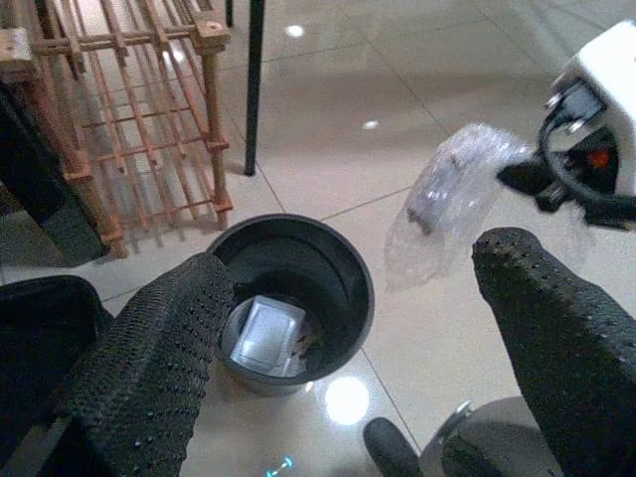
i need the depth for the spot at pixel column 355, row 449 0.687m
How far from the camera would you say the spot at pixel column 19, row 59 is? 0.385m
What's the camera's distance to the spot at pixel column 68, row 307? 0.541m
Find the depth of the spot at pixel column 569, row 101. 0.188m
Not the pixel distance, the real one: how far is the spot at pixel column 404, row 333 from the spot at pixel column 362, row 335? 0.297m
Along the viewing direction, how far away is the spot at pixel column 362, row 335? 0.521m
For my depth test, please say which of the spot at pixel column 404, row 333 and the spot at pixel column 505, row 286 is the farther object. the spot at pixel column 404, row 333
